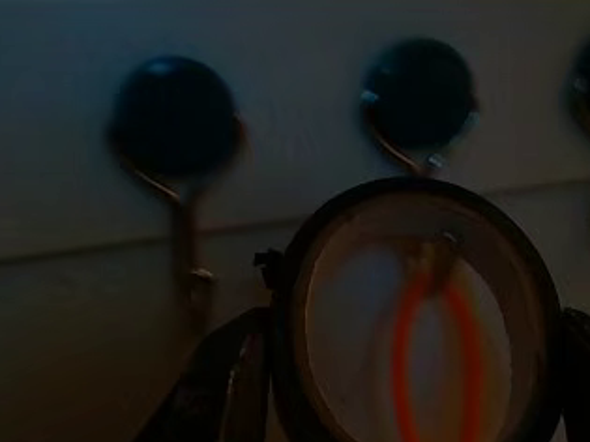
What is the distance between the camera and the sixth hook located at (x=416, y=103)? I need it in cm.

15.0 centimeters

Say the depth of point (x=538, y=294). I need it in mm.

104 millimeters

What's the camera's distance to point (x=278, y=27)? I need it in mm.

143 millimeters

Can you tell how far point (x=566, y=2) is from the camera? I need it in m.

0.156 meters

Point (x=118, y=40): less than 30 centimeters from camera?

Yes

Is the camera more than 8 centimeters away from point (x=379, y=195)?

Yes

